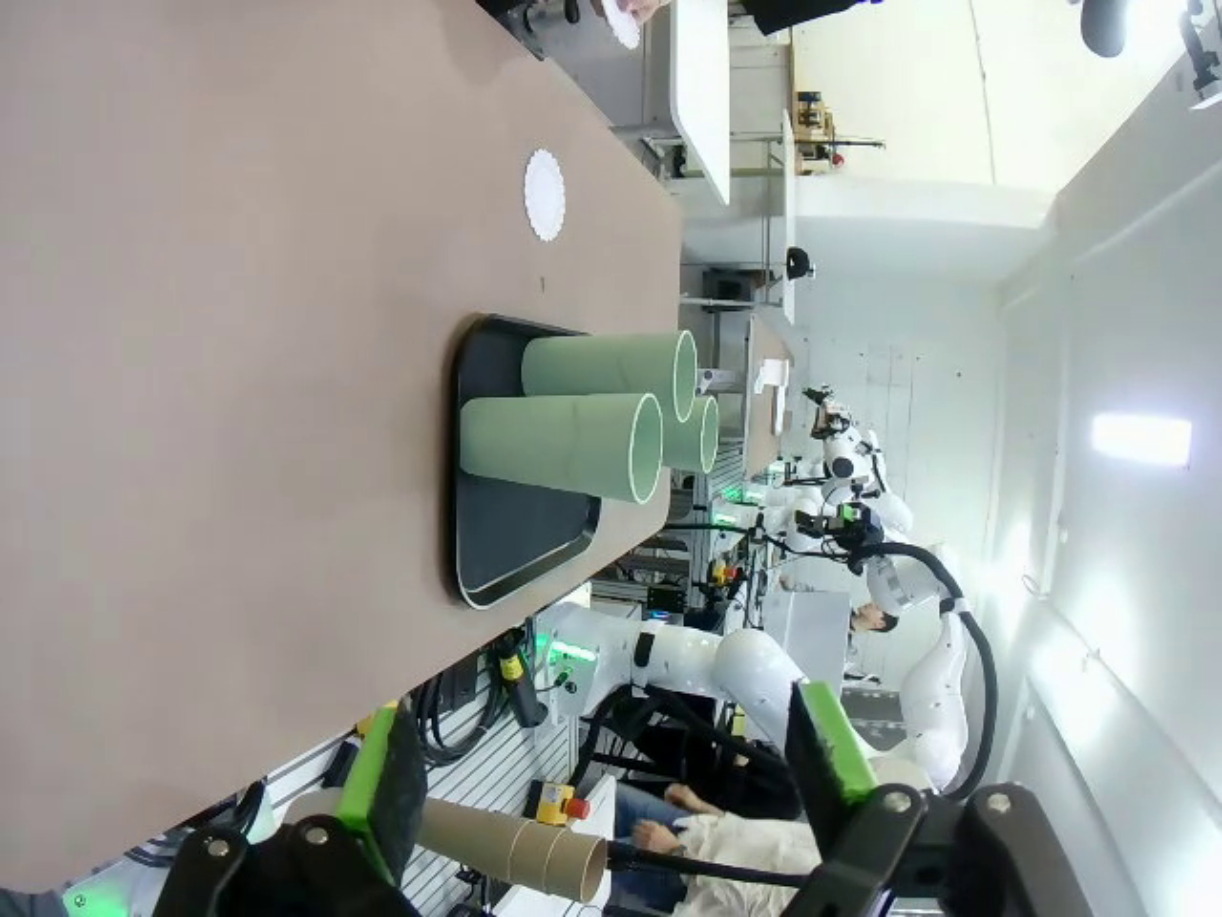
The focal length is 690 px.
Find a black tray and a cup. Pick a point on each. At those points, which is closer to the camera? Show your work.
Black tray: pixel (516, 533), depth ≈ 68.9 cm
Cup: pixel (583, 444), depth ≈ 51.5 cm
Depths: 51.5 < 68.9
Closer: cup
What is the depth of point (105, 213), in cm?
25.1
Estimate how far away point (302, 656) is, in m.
0.412
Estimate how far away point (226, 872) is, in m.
0.074
